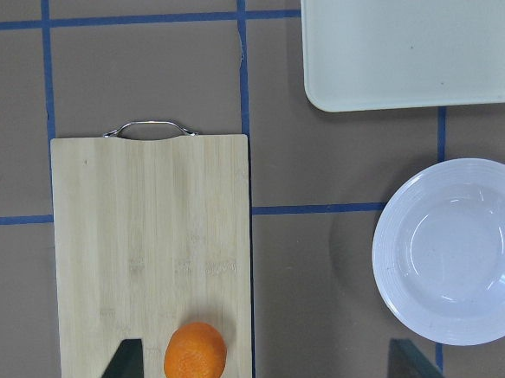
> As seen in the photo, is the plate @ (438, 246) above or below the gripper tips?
above
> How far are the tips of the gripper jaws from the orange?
12.3 in
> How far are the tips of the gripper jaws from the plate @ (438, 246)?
16.7 in
